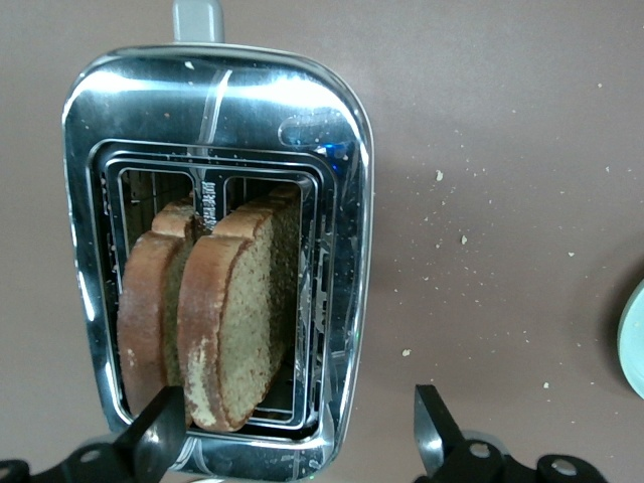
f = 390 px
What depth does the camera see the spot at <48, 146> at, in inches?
14.7 inches

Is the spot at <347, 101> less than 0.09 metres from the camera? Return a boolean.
False

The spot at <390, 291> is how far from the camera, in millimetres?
390 millimetres

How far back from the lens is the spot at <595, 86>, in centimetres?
31.8 centimetres

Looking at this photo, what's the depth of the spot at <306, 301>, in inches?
7.8 inches

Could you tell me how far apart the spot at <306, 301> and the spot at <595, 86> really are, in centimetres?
30.5 centimetres

